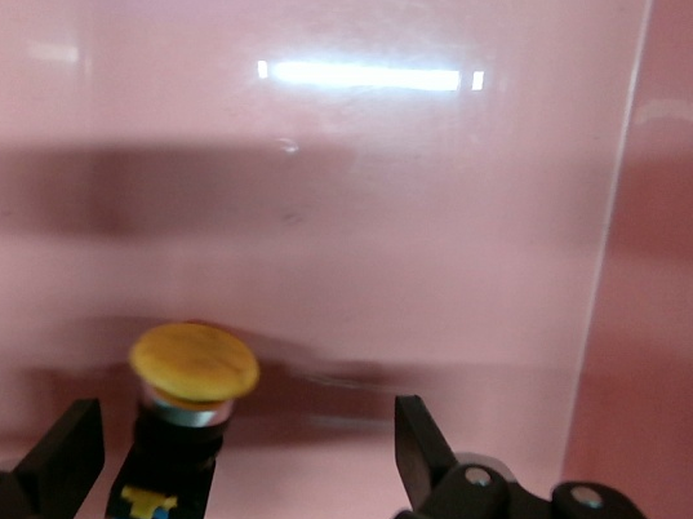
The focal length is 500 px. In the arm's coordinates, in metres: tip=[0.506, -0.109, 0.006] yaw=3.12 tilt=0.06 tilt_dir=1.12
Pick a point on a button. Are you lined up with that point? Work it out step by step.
Button: pixel (195, 363)
Spot straight below the gripper: (252, 393)
Gap right in the picture ≈ -0.014 m
Gap up in the picture ≈ 0.023 m
Picture right, in the arm's axes = (cos(yaw), sin(yaw)) = (cos(3.12), sin(3.12)) = (-1.000, 0.022)
Picture up, in the arm's axes = (-sin(yaw), cos(yaw)) = (-0.022, -1.000)
Move = gap right × picture right + gap up × picture up = -0.014 × (-1.000, 0.022) + 0.023 × (-0.022, -1.000) = (0.013, -0.023) m
Goal = tip + move = (0.506, -0.109) + (0.013, -0.023) = (0.519, -0.132) m
Distance to move = √(0.013² + (-0.023)²) = 0.026 m
Lined up (within 0.02 m)? 0.026 ≥ 0.02, so no
